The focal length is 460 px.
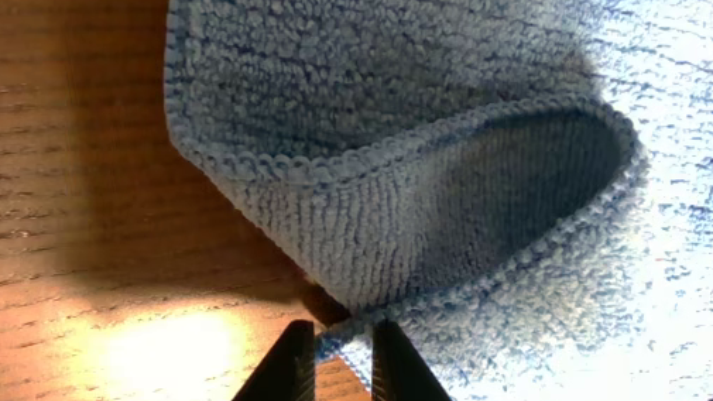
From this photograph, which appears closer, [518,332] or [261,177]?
[261,177]

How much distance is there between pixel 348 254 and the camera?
8.9 centimetres

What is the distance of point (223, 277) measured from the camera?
0.098 metres

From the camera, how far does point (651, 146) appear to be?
121 mm

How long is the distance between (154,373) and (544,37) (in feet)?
0.366

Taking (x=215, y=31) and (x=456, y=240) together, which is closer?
(x=215, y=31)

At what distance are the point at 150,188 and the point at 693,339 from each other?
6.93 inches

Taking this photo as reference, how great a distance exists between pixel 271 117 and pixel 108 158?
3.1cm

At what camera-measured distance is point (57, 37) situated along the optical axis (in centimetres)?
7.2

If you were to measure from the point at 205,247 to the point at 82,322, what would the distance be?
28mm

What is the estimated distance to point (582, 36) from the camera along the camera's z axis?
0.330 feet

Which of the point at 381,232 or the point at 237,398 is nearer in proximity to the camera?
the point at 237,398

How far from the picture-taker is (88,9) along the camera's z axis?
72mm

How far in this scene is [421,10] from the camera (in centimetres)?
8.6

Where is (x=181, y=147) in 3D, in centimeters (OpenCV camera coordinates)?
(-3.0, -0.9, 7.7)

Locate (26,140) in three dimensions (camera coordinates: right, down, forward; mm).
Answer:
(-57, -10, 76)

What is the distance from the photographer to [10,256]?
0.082 m

